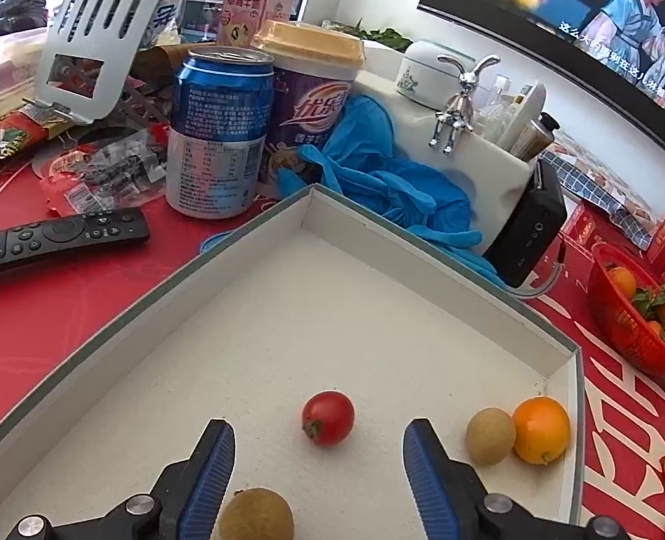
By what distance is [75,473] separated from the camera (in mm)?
109

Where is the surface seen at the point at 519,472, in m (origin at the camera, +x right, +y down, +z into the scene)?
(0.099, 0.101, 0.165)

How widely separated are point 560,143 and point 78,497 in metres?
1.722

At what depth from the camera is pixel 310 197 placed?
9.85 inches

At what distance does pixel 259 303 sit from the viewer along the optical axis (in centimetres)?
20.4

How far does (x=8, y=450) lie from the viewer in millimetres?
90

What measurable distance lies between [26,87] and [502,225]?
17.83 inches

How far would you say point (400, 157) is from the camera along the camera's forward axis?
29.3 centimetres

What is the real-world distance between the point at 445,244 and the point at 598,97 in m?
1.739

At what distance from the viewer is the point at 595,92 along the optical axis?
4.322 ft

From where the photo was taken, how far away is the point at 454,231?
0.915ft

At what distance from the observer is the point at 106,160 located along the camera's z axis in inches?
9.68

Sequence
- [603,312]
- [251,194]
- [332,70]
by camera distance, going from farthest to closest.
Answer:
[603,312]
[251,194]
[332,70]

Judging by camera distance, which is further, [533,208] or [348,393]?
[533,208]

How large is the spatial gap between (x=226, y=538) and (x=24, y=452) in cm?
8.3

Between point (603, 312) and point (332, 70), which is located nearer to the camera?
point (332, 70)

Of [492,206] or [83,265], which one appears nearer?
[83,265]

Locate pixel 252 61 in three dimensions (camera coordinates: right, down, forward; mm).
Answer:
(-44, -122, 200)

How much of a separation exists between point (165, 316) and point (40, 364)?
6.9cm

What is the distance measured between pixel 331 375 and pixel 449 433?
0.218 ft

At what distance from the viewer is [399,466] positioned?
0.506ft

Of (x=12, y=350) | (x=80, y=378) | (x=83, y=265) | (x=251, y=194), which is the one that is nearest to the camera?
(x=80, y=378)

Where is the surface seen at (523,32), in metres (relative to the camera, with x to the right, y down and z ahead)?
(0.844, -1.098, 1.350)
